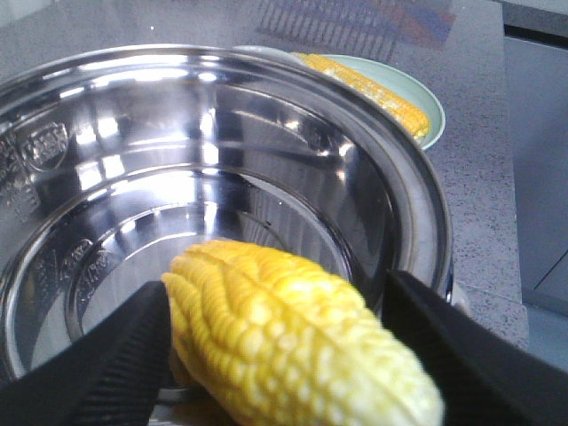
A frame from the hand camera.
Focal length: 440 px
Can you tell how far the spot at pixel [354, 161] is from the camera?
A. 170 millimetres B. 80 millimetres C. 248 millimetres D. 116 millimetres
C. 248 millimetres

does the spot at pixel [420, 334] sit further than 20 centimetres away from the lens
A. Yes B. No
B. No

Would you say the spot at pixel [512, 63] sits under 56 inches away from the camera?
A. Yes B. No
A. Yes

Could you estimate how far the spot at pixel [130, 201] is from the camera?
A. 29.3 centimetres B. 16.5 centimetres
A. 29.3 centimetres

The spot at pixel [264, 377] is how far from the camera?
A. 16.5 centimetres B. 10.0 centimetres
B. 10.0 centimetres

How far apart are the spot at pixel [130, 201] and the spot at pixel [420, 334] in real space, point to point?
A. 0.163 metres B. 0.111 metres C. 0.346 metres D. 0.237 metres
D. 0.237 metres

